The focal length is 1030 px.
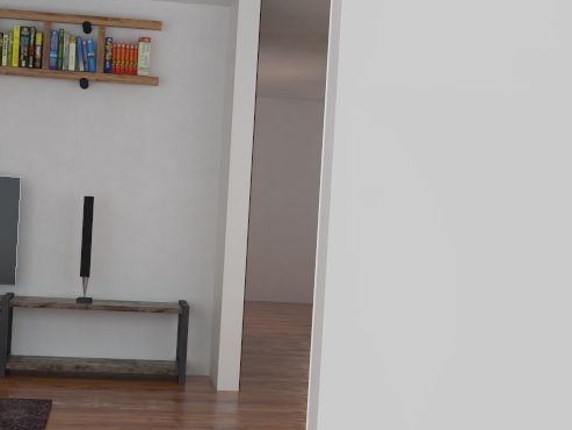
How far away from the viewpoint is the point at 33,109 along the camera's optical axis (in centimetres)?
677

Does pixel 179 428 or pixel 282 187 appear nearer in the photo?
pixel 179 428

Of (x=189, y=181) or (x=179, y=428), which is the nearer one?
(x=179, y=428)

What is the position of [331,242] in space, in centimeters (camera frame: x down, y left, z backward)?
(5, -9, -203)

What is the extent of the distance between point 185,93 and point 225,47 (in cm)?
42

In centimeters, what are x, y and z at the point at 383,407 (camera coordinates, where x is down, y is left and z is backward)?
(38, -19, -205)

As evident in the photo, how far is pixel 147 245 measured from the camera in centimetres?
691

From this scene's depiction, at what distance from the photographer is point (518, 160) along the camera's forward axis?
209 centimetres

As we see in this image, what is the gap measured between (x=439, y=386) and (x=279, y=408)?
403cm

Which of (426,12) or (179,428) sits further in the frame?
(179,428)

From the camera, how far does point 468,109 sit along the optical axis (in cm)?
207

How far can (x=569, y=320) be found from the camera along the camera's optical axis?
211 centimetres

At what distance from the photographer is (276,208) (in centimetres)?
1270

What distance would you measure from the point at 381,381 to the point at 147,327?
5.02 meters

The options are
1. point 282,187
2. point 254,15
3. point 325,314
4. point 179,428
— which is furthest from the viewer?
point 282,187

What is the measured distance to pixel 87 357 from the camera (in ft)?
22.5

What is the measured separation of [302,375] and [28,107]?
2.63m

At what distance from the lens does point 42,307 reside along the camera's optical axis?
6.46m

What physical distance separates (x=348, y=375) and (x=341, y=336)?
0.08 m

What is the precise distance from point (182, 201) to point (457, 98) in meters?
4.99

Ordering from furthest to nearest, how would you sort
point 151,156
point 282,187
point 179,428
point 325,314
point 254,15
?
point 282,187
point 151,156
point 254,15
point 179,428
point 325,314

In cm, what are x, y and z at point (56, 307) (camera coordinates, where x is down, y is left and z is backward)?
(59, 146, -648)

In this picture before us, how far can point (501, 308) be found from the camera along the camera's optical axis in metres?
2.09
